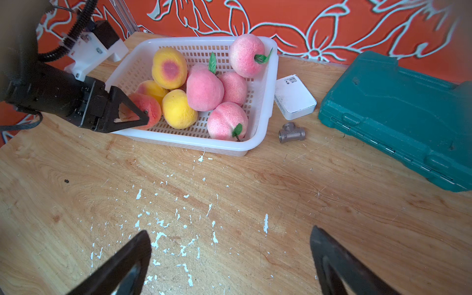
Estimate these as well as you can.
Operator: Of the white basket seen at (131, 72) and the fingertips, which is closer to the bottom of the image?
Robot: the fingertips
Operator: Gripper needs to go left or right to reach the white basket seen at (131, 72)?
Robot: left
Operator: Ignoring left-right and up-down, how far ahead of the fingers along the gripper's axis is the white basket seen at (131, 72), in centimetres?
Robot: 37.2 cm
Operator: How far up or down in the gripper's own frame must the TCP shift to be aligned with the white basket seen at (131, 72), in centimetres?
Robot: 5.4 cm up
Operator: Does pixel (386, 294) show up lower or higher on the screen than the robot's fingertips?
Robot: lower
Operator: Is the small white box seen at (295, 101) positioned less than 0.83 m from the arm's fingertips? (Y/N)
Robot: Y
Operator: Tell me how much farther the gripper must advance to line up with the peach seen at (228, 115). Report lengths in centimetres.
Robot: 23.1 cm
